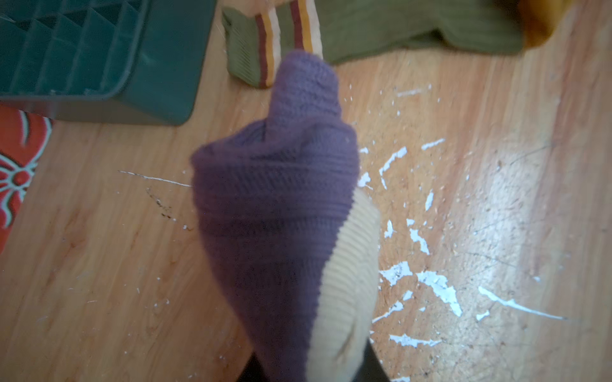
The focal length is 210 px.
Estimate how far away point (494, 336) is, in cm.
15.8
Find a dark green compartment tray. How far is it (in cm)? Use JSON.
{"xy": [98, 60], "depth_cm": 26.0}
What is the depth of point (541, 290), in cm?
15.4
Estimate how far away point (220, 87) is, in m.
0.27
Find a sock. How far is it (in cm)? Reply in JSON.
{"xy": [341, 29], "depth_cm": 21.6}
